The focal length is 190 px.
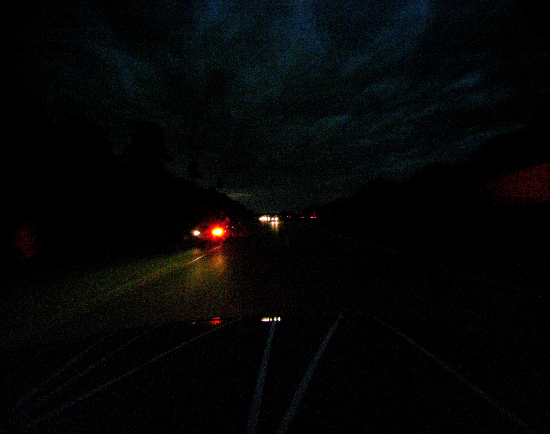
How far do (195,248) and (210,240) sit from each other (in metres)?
0.99

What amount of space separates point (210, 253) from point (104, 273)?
3.88 m

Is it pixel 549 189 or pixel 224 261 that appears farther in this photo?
pixel 549 189

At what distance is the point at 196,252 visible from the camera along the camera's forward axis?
9.71 metres

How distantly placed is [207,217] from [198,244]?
51810mm

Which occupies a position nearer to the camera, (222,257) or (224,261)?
(224,261)

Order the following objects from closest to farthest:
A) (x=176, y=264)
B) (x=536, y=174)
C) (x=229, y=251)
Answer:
1. (x=176, y=264)
2. (x=229, y=251)
3. (x=536, y=174)

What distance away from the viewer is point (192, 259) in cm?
812

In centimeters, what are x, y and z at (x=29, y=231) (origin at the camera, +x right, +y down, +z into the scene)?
(-2044, 103, 1601)

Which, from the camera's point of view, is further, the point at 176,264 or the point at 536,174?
the point at 536,174

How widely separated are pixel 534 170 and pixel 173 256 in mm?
62133

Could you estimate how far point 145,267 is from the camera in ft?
22.4

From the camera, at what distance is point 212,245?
1185cm

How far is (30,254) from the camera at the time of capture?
10.8m

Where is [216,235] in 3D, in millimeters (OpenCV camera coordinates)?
(-3686, 1025, 11889)

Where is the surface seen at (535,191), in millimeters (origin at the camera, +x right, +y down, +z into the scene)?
(43283, -4582, 32198)

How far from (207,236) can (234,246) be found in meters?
1.97

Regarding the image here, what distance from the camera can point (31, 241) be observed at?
14.4 metres

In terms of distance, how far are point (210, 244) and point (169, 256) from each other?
3.56m

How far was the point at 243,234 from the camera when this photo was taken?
1866cm

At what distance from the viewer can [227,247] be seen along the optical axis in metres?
10.8

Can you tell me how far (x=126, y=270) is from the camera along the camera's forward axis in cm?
663

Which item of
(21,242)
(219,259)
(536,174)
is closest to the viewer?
(219,259)
